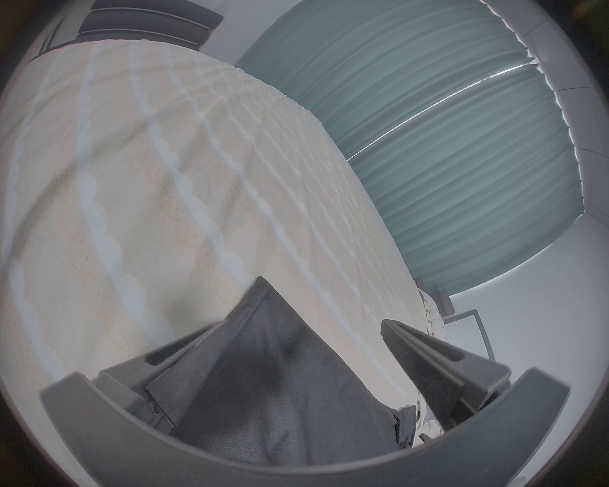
Check whether the distance from the camera to the point at (246, 314) is below 70 mm.
Answer: nope
From where the camera stands, is the point at (247, 182) or the point at (358, 175) closer?
Answer: the point at (247, 182)
Need depth of the point at (199, 159) from the camera. Roughly is fine.
Answer: 146 mm
